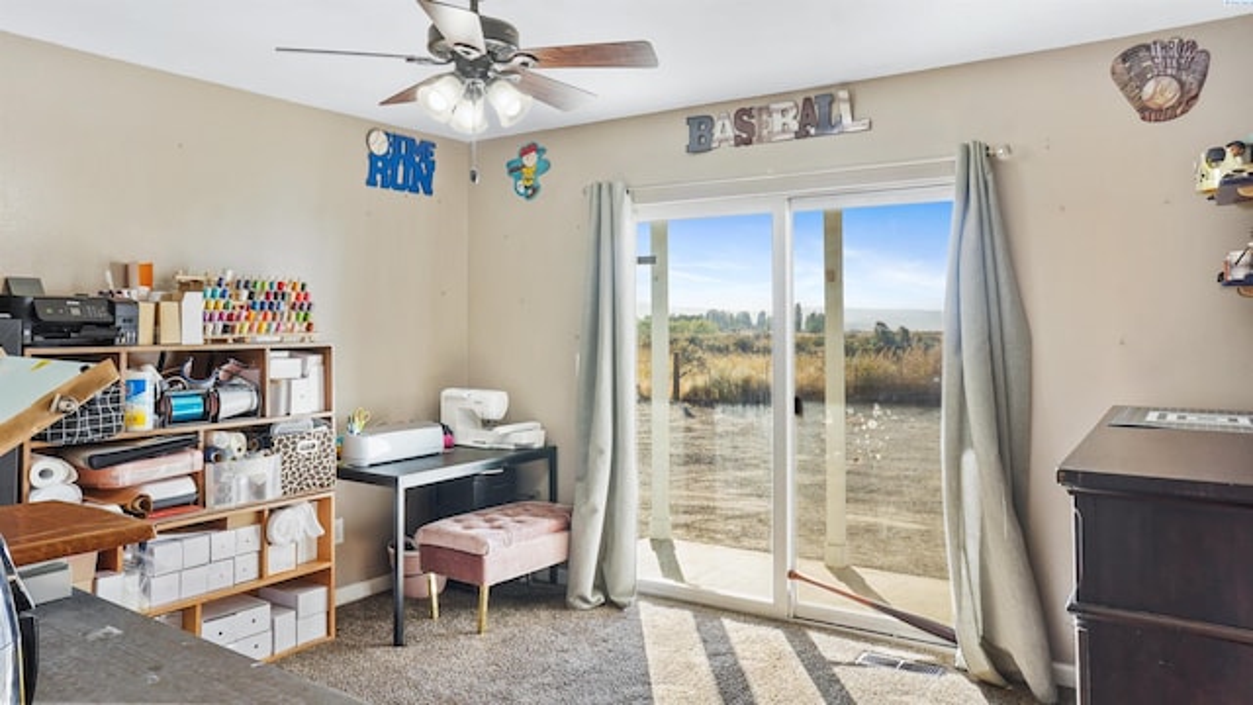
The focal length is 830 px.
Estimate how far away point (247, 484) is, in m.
3.279
